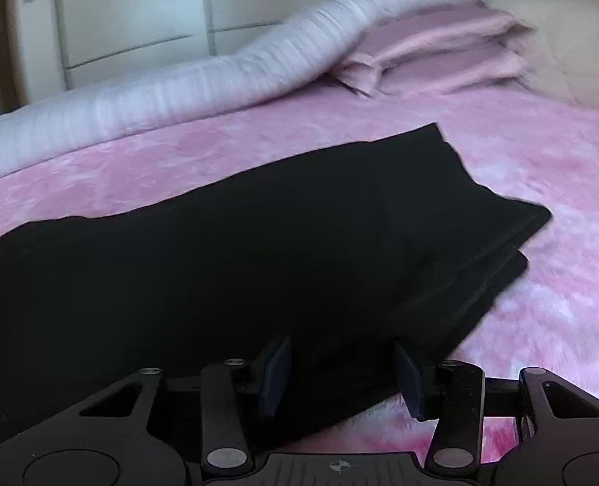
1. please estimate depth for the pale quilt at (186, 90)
About 71.8 centimetres.
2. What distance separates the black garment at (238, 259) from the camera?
About 19.3 centimetres.
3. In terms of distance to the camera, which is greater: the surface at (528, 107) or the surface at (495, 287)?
The surface at (528, 107).
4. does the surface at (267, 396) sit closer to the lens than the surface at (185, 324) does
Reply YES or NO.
YES.
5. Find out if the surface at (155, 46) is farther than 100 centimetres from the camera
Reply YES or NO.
YES.
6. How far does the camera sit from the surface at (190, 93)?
About 72.0 centimetres.
